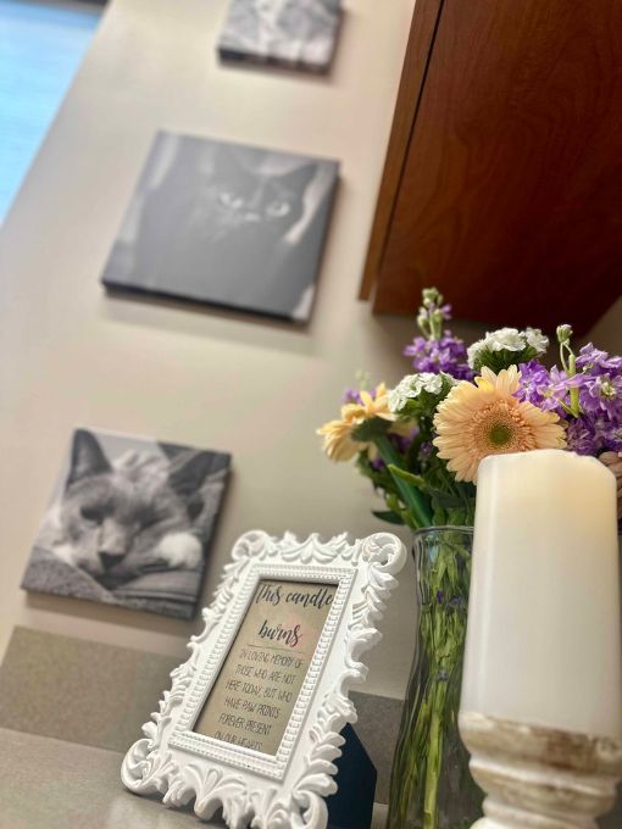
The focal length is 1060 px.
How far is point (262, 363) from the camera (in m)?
1.145
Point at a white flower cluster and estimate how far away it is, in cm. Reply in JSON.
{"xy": [509, 343], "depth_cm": 80.2}
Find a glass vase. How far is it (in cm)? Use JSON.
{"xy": [436, 693], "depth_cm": 75.6}
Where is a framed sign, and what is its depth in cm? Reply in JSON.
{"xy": [270, 683], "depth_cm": 77.4}
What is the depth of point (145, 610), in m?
1.001
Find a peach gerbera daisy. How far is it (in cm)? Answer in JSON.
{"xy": [490, 423], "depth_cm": 75.2}
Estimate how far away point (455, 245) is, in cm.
99.3
